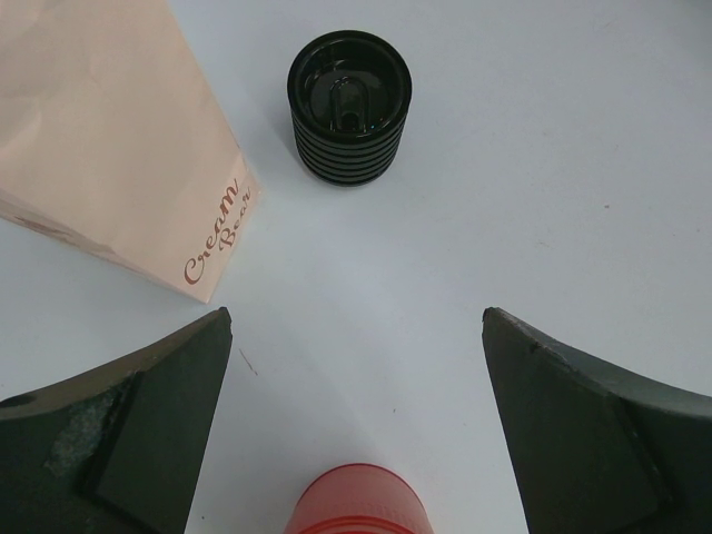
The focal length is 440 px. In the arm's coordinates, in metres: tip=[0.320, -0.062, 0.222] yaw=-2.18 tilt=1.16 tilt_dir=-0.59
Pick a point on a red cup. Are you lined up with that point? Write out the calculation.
Red cup: pixel (357, 497)
Where the gripper would land if it went straight down: (367, 363)
Gap right in the image ≈ -0.004 m
Gap up in the image ≈ -0.078 m
Image right, in the arm's axes = (cos(yaw), sin(yaw)) = (cos(-2.18), sin(-2.18)) = (-0.572, -0.820)
Image up, in the arm's axes = (-sin(yaw), cos(yaw)) = (0.820, -0.572)
Move = gap right * image right + gap up * image up = -0.004 * (-0.572, -0.820) + (-0.078) * (0.820, -0.572) = (-0.062, 0.048) m
Goal = tip + move = (0.320, -0.062) + (-0.062, 0.048) = (0.258, -0.014) m
Distance to move = sqrt((-0.062)^2 + 0.048^2) = 0.078 m
Lined up (within 0.02 m)? 0.078 >= 0.02, so no
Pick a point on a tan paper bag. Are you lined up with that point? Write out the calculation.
Tan paper bag: pixel (122, 164)
Where the gripper would land if it went straight down: (367, 363)
Gap right in the image ≈ -0.113 m
Gap up in the image ≈ 0.083 m
Image right, in the arm's axes = (cos(yaw), sin(yaw)) = (cos(-2.18), sin(-2.18)) = (-0.572, -0.820)
Image up, in the arm's axes = (-sin(yaw), cos(yaw)) = (0.820, -0.572)
Move = gap right * image right + gap up * image up = -0.113 * (-0.572, -0.820) + 0.083 * (0.820, -0.572) = (0.133, 0.045) m
Goal = tip + move = (0.320, -0.062) + (0.133, 0.045) = (0.453, -0.017) m
Distance to move = sqrt(0.133^2 + 0.045^2) = 0.140 m
Lined up (within 0.02 m)? 0.140 >= 0.02, so no
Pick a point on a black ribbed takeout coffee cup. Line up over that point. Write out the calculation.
Black ribbed takeout coffee cup: pixel (349, 86)
Where the gripper would land if it went straight down: (367, 363)
Gap right in the image ≈ -0.009 m
Gap up in the image ≈ 0.202 m
Image right, in the arm's axes = (cos(yaw), sin(yaw)) = (cos(-2.18), sin(-2.18)) = (-0.572, -0.820)
Image up, in the arm's axes = (-sin(yaw), cos(yaw)) = (0.820, -0.572)
Move = gap right * image right + gap up * image up = -0.009 * (-0.572, -0.820) + 0.202 * (0.820, -0.572) = (0.171, -0.108) m
Goal = tip + move = (0.320, -0.062) + (0.171, -0.108) = (0.491, -0.170) m
Distance to move = sqrt(0.171^2 + (-0.108)^2) = 0.202 m
Lined up already (within 0.02 m)? 0.202 >= 0.02, so no
